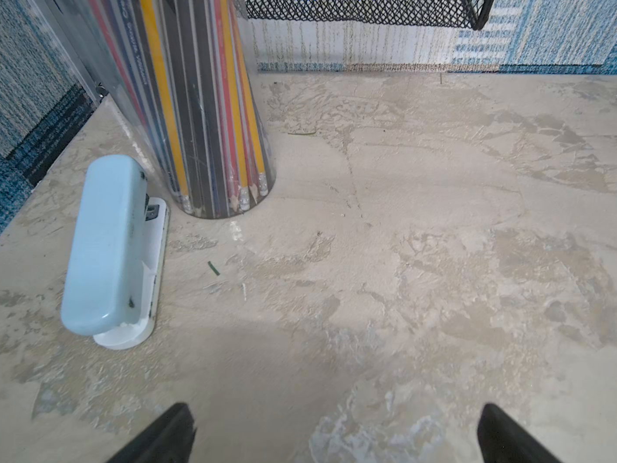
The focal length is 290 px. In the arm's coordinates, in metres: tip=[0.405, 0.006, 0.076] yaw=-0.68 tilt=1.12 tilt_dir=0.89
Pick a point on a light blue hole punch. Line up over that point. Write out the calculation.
Light blue hole punch: at (113, 245)
Going straight down, the gripper lands at: (337, 444)
Offset right in the image ≈ -0.125 m
Offset up in the image ≈ 0.085 m
Image right, in the arm's axes = (cos(yaw), sin(yaw)) = (cos(-0.68), sin(-0.68)) = (0.778, -0.629)
Image up, in the arm's axes = (-sin(yaw), cos(yaw)) = (0.629, 0.778)
Move = offset right × image right + offset up × image up = -0.125 × (0.778, -0.629) + 0.085 × (0.629, 0.778) = (-0.044, 0.145) m
New position = tip + move = (0.405, 0.006) + (-0.044, 0.145) = (0.361, 0.151) m
Distance to move = √((-0.044)² + 0.145²) = 0.152 m
Already lined up (within 0.02 m)? 0.152 ≥ 0.02, so no
